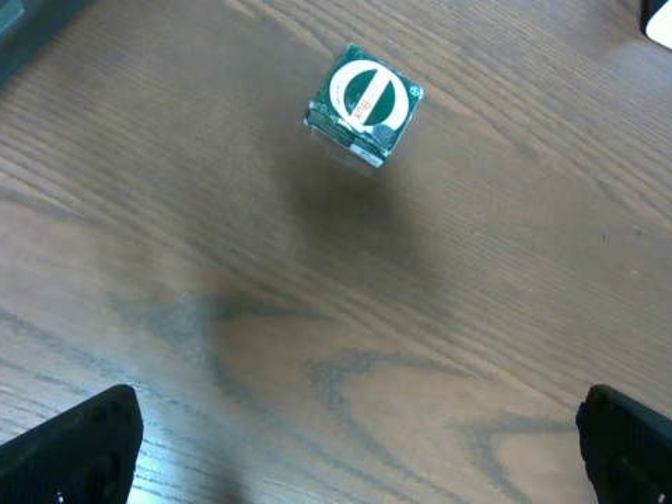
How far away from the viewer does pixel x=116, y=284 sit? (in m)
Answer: 0.262
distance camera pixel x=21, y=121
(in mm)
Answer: 271
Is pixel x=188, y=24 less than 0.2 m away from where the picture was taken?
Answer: No.
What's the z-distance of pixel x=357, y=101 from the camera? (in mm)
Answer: 304
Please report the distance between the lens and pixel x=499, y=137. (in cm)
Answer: 35.9
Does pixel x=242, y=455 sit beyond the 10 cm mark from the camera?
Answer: Yes.
